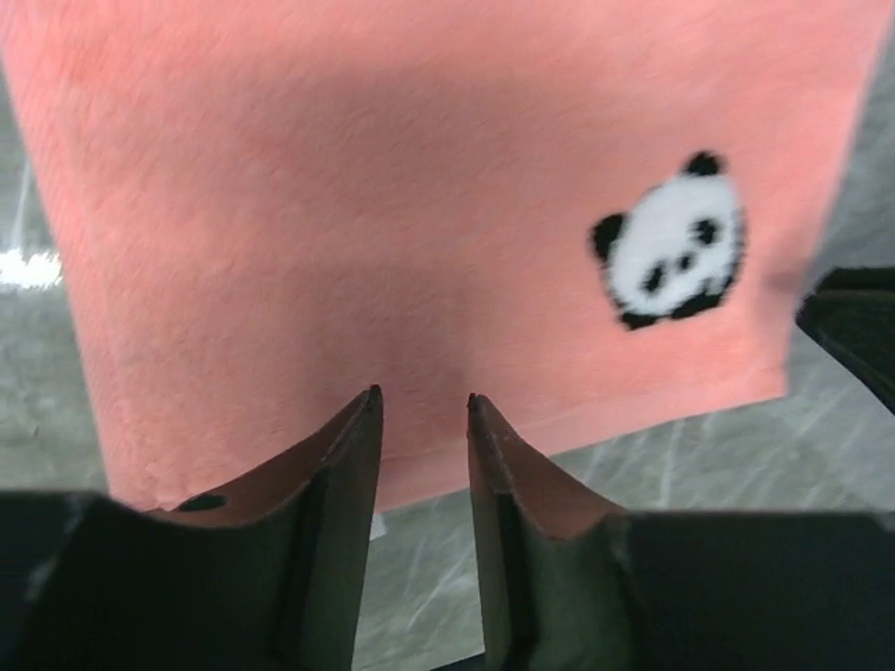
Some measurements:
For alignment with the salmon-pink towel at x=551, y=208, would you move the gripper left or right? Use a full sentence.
The side of the gripper that the salmon-pink towel at x=551, y=208 is on is the right.
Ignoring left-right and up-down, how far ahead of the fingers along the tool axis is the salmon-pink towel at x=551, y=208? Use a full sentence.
Along the gripper's pointing direction, the salmon-pink towel at x=551, y=208 lies ahead of the fingertips by 0.051 m.
